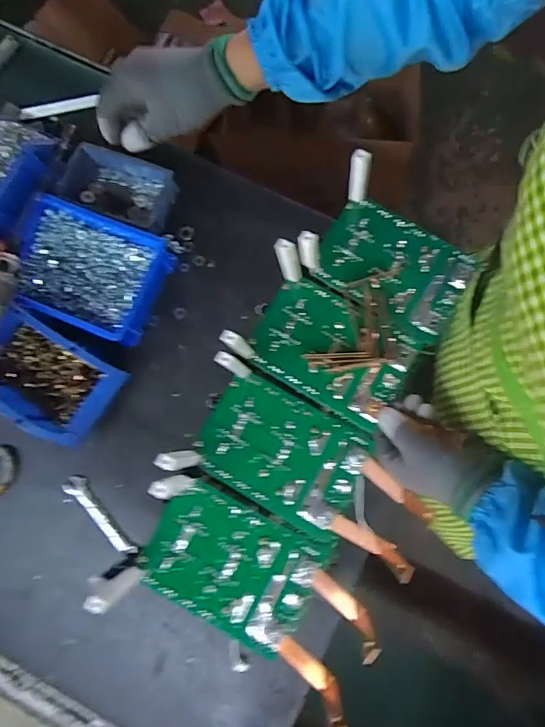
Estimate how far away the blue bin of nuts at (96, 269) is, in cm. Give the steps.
Endpoints: (19, 244), (157, 298)
Physical span: about 20.3 cm
Apparent span = sqrt((157 - 19)^2 + (298 - 244)^2) = 148 px
Focal length: about 470 px
Depth = focal length * physical span / apparent span = 470 * 20.3 / 148 = 64.5 cm
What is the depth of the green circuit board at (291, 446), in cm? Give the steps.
Endpoints: (205, 421), (353, 510)
Physical span: about 18.0 cm
Apparent span = sqrt((353 - 205)^2 + (510 - 421)^2) = 173 px
Depth = focal length * physical span / apparent span = 470 * 18.0 / 173 = 48.9 cm
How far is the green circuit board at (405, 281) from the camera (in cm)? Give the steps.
Endpoints: (322, 237), (453, 312)
Physical span: about 17.0 cm
Apparent span = sqrt((453 - 322)^2 + (312 - 237)^2) = 151 px
Depth = focal length * physical span / apparent span = 470 * 17.0 / 151 = 52.9 cm
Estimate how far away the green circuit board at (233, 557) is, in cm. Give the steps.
Endpoints: (157, 522), (305, 606)
Physical span: about 17.1 cm
Apparent span = sqrt((305 - 157)^2 + (606 - 522)^2) = 170 px
Depth = focal length * physical span / apparent span = 470 * 17.1 / 170 = 47.3 cm
